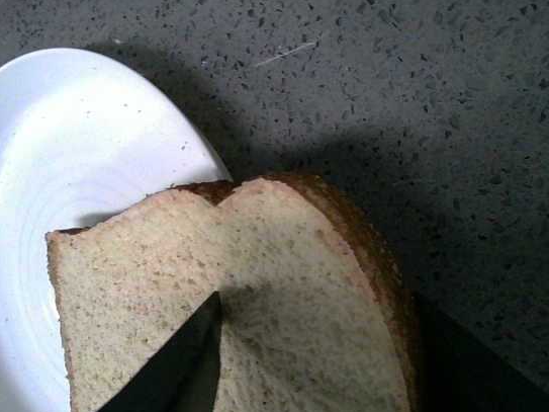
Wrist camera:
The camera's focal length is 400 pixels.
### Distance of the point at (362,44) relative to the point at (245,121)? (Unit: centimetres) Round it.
I'd say 4 centimetres.

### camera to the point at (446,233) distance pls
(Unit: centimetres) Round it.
Maybe 11 centimetres.

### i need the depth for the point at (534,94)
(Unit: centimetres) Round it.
10 centimetres.

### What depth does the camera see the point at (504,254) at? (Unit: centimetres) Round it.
Close to 10 centimetres.

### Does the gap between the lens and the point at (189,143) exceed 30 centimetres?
No

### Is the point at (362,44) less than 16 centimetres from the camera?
Yes

